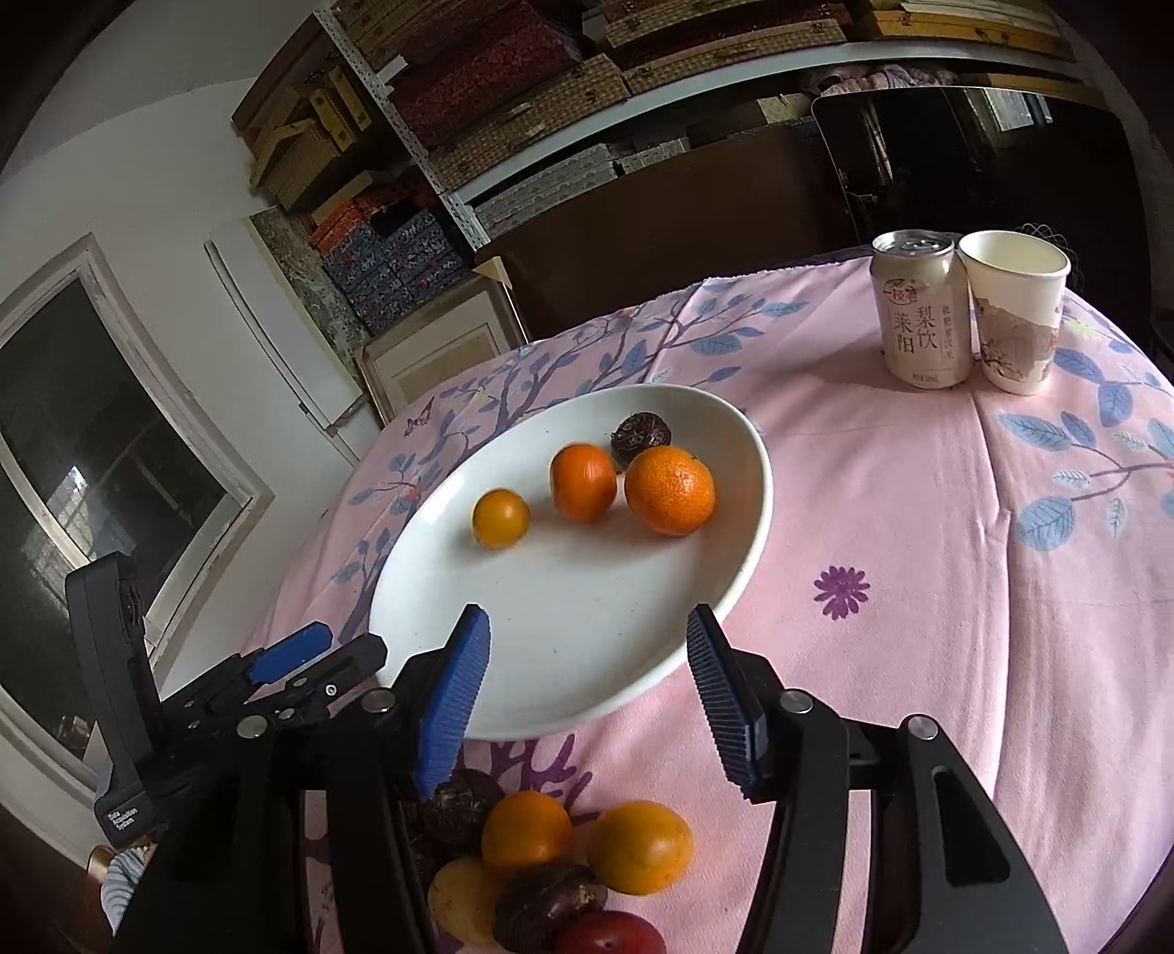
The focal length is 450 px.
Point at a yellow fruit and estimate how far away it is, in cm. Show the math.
Location: (499, 514)
Edge pixels: (500, 489), (500, 548)
Span in pixels = 548 - 489 = 59 px
Physical span ≈ 3.8 cm
Depth = focal length · physical span / span in pixels = 450 · 3.8 / 59 = 29.0 cm
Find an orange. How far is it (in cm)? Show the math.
Location: (670, 492)
Edge pixels: (632, 462), (708, 518)
Span in pixels = √((708 - 632)² + (518 - 462)²) = 94 px
Physical span ≈ 4.6 cm
Depth = focal length · physical span / span in pixels = 450 · 4.6 / 94 = 22.0 cm
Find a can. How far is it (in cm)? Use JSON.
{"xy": [919, 276], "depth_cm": 17.5}
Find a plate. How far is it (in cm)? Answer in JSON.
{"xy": [588, 607], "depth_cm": 23.0}
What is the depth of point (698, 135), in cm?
81.9
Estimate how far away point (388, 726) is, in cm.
6.9
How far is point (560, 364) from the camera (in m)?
0.478
